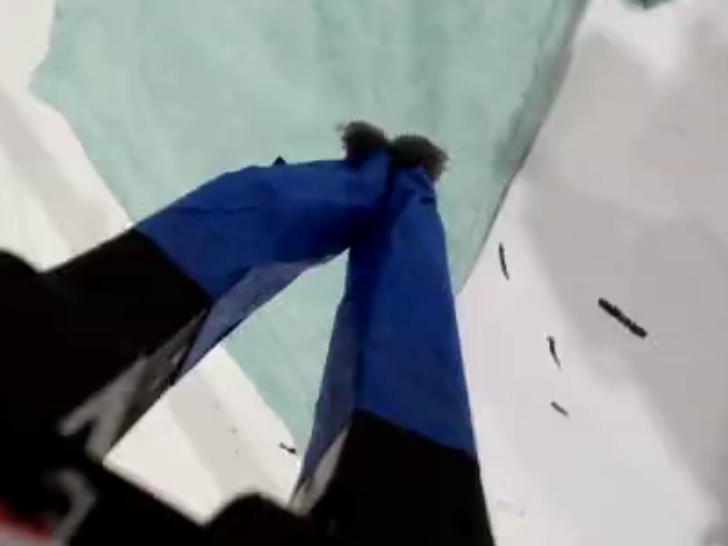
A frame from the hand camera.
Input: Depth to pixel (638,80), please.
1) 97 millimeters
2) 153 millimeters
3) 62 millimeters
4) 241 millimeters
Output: 4)
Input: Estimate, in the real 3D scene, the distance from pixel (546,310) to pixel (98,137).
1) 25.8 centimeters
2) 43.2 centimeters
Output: 1)
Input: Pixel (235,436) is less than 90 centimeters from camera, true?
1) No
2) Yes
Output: 2)
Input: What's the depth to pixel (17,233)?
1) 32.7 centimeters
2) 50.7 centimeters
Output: 2)
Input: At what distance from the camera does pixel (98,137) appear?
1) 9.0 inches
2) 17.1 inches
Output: 2)
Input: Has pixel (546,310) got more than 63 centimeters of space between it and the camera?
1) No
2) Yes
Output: 1)
